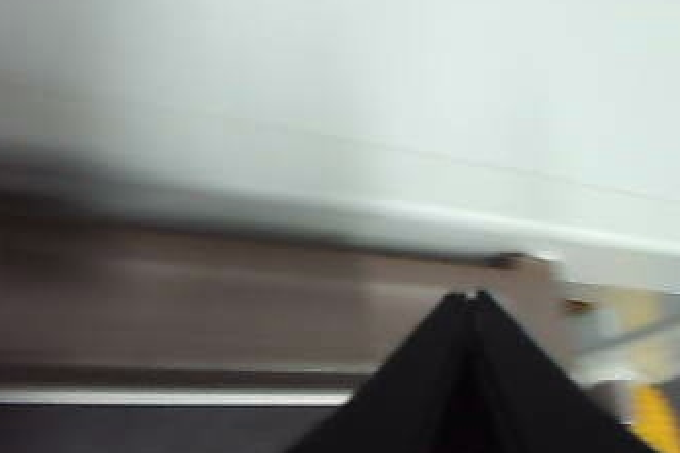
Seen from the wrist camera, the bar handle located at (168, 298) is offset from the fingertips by 5 centimeters to the left.
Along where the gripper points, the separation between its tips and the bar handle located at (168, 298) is 3 centimeters.
